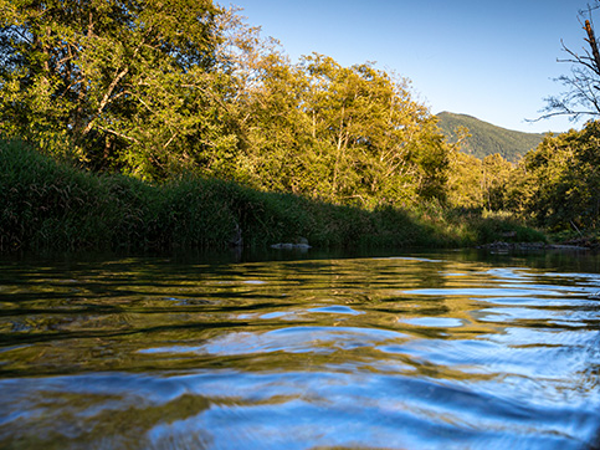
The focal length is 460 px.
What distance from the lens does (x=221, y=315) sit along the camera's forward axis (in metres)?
2.70

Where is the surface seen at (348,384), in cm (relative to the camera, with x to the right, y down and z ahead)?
(15, 47, 134)

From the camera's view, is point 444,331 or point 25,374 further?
point 444,331

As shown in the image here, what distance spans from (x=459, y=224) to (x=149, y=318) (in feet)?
76.2

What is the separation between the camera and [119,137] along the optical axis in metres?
22.3

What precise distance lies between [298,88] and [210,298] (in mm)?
31641

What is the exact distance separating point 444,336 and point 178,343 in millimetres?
1166

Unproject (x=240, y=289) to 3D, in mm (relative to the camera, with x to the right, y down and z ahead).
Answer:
(-493, 548, 4018)

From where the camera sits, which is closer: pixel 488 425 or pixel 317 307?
pixel 488 425

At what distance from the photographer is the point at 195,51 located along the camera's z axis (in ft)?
86.7

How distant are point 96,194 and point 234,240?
3.87 metres

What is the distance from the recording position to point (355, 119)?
32.7 meters

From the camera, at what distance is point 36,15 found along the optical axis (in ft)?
67.8

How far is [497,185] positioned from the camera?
68289 millimetres

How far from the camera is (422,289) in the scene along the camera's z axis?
4.06 m

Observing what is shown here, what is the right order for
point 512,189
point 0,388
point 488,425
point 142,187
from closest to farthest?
point 488,425, point 0,388, point 142,187, point 512,189

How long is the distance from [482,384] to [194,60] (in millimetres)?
27943

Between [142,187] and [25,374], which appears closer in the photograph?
[25,374]

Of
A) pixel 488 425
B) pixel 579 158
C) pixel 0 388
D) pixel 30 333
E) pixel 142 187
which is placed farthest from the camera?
pixel 579 158

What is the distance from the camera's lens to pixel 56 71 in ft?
75.3

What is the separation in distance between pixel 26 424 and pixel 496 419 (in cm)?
107

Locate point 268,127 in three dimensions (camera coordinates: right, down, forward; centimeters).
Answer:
(-206, -690, 3272)

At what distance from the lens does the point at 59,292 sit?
139 inches
